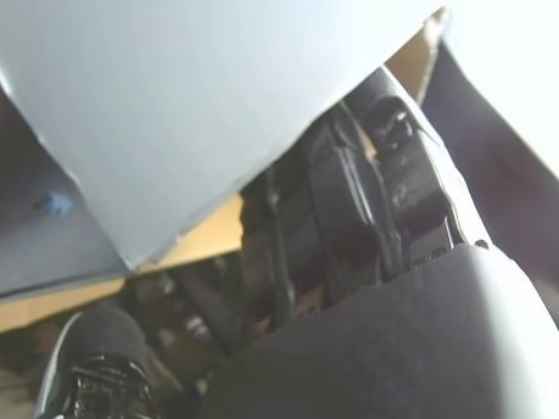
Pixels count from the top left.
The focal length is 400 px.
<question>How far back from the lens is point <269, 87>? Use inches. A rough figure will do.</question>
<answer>5 inches</answer>
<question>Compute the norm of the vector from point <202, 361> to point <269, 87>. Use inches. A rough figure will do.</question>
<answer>91 inches</answer>
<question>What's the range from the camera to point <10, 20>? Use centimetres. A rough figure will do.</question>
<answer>16 centimetres</answer>
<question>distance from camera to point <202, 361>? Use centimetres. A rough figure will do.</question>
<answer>221 centimetres</answer>
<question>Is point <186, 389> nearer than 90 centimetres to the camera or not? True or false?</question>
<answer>False</answer>
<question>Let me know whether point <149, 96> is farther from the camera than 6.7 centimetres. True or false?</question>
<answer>True</answer>
